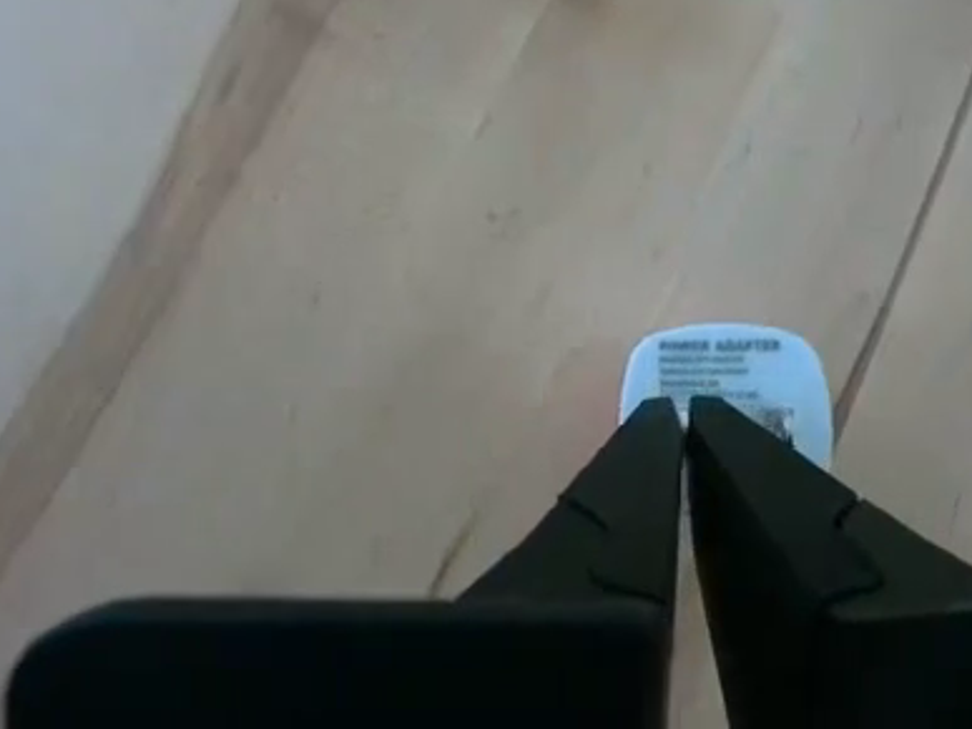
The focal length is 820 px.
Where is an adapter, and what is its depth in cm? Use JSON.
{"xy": [729, 363], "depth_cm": 12.2}
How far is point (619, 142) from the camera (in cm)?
15.8
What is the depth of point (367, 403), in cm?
14.2
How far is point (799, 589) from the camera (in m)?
0.060
